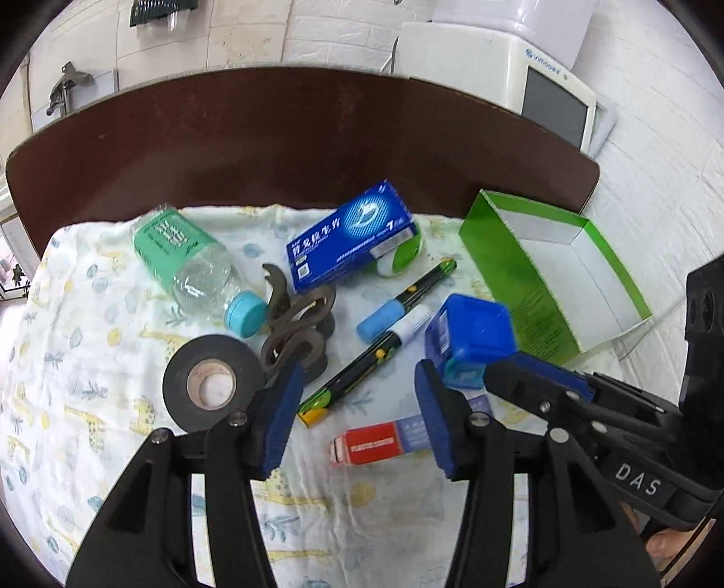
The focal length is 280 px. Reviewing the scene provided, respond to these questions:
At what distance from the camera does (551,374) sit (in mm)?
110

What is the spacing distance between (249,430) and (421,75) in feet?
1.862

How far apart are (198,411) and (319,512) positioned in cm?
9.7

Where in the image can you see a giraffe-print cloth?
(82, 362)

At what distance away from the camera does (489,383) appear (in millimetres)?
124

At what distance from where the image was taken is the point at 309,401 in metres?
0.163

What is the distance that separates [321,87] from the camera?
0.173m

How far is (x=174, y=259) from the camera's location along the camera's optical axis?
0.532ft

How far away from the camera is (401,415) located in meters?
0.181

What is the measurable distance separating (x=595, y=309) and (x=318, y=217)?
40.4cm

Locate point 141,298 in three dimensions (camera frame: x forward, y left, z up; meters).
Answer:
(0.191, 0.199, -0.002)

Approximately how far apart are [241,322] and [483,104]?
280 mm

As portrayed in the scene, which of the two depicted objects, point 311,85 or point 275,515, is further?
point 311,85

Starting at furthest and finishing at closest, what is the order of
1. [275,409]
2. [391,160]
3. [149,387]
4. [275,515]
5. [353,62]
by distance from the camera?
[353,62] → [391,160] → [149,387] → [275,515] → [275,409]

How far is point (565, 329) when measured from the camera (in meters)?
0.180

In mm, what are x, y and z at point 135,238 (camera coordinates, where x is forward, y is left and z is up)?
(170, 190, 49)

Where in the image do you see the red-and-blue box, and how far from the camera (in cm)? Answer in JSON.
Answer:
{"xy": [385, 441], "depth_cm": 11.7}

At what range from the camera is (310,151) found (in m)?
0.217

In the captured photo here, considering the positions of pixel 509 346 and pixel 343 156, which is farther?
pixel 343 156
